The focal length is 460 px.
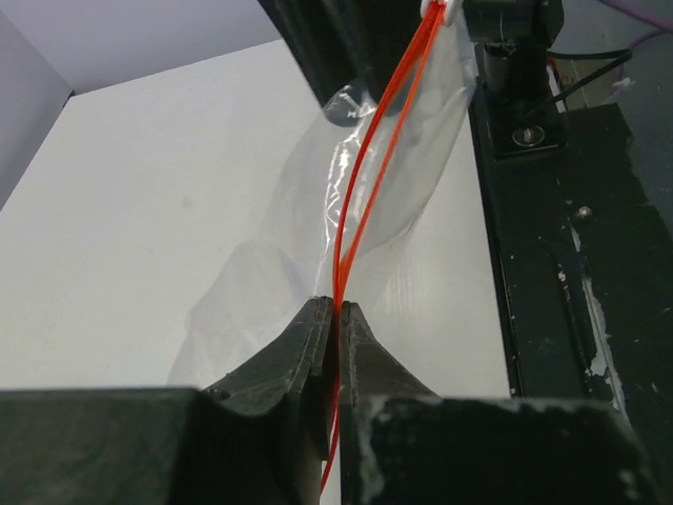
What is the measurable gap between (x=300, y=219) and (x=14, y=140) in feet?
2.024

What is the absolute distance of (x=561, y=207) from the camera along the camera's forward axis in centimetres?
40.2

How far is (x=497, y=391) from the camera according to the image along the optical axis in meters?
0.334

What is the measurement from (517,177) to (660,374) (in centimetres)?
21.1

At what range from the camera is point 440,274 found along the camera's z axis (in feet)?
1.331

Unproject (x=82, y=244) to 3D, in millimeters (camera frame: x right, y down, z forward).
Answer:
(-324, -10, 591)

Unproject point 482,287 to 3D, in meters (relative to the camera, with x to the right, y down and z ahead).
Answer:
(0.125, 0.030, 0.385)

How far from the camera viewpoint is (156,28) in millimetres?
782

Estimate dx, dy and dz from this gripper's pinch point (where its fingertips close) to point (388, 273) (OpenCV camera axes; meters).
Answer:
(0.048, 0.001, 0.273)

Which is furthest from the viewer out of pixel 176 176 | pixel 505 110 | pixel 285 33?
pixel 176 176

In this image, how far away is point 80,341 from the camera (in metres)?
0.497

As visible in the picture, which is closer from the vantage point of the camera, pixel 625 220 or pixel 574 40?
pixel 625 220

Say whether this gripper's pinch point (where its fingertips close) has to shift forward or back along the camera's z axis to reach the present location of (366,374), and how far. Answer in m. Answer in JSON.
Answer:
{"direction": "back", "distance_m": 0.065}

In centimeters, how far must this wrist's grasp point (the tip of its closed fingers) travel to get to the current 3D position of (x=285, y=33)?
10.7

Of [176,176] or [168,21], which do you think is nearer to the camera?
[176,176]

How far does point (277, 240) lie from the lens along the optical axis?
1.577 ft

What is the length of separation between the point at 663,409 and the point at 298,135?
0.466 m

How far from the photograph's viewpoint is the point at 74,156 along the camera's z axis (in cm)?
72.5

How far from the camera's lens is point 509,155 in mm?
450

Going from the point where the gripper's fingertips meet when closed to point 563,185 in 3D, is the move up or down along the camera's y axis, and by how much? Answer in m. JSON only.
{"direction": "up", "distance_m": 0.080}

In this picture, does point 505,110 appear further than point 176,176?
No

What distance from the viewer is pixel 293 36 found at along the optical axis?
173mm

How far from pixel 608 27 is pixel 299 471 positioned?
0.623 meters

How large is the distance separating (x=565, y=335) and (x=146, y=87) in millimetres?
747

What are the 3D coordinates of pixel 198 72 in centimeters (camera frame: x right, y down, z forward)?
(-22.6, -29.5, 75.6)

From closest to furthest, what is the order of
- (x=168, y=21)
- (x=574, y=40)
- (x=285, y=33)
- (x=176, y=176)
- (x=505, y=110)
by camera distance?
(x=285, y=33) → (x=505, y=110) → (x=574, y=40) → (x=176, y=176) → (x=168, y=21)

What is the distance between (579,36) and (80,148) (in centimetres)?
72.7
